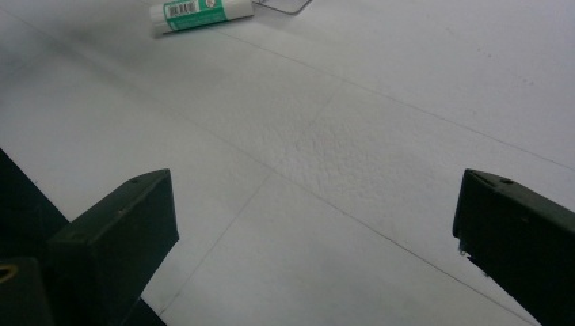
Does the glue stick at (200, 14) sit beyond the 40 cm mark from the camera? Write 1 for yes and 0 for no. 0
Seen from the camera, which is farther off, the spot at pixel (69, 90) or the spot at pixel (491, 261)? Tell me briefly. Probably the spot at pixel (69, 90).
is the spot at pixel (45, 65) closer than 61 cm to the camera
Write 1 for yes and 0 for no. 1
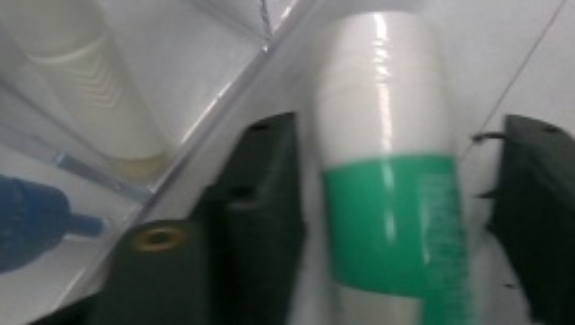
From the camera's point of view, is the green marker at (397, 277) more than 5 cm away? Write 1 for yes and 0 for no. 1
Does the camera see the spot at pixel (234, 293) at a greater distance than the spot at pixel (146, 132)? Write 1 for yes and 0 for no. 0
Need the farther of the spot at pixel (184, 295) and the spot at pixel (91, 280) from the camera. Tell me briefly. Farther: the spot at pixel (91, 280)
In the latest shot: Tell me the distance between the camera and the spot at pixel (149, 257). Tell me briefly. Depth: 7.1 cm.
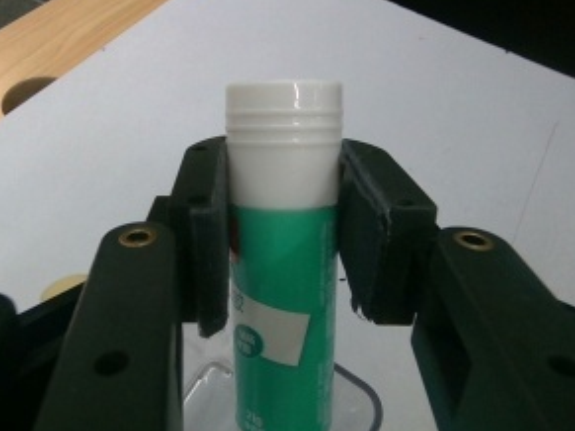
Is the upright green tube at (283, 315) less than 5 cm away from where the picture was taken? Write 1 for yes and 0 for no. 0
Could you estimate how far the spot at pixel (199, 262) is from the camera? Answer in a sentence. It's about 7.9 cm away.
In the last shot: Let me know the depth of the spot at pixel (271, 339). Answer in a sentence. The spot at pixel (271, 339) sits about 9.5 cm away.
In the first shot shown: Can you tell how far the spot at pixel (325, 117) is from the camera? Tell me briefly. 21.6 cm.
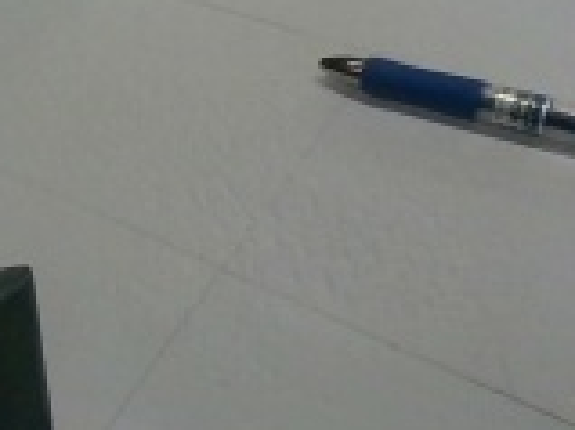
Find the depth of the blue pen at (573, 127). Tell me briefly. Approximately 22.3 cm.
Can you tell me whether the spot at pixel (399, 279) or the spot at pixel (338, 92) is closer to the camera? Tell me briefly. The spot at pixel (399, 279), I think.
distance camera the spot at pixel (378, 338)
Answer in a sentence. It's 20.5 cm away.
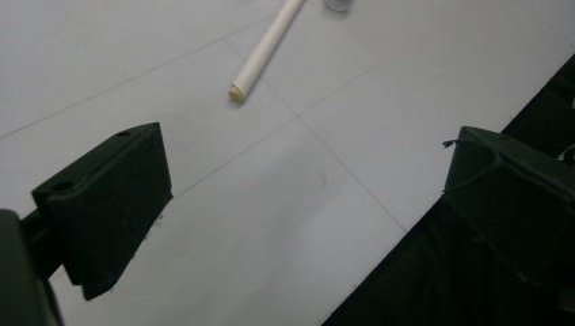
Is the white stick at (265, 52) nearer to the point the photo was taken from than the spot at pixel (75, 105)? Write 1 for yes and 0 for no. 0
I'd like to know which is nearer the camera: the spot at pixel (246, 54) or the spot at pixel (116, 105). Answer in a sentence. The spot at pixel (116, 105) is nearer the lens.
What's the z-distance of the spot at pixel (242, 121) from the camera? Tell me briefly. About 20.3 cm from the camera.
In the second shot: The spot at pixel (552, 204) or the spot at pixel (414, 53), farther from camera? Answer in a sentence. I think the spot at pixel (414, 53).
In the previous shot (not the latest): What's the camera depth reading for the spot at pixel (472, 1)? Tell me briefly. Roughly 27.2 cm from the viewpoint.
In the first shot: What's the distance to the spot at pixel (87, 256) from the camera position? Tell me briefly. Roughly 5.8 cm.
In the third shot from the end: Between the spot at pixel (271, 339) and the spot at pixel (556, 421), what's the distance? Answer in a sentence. They're about 5.7 cm apart.
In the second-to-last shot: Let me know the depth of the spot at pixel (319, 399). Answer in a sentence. The depth is 19.8 cm.
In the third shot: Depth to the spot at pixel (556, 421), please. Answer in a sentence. It's roughly 4.7 cm from the lens.
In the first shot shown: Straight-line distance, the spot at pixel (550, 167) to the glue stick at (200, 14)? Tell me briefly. About 29.5 cm apart.
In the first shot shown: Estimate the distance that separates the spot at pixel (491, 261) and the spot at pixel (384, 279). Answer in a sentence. My estimate is 8.7 cm.
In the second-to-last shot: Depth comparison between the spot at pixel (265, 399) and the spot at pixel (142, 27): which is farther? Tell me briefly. The spot at pixel (142, 27), I'd say.
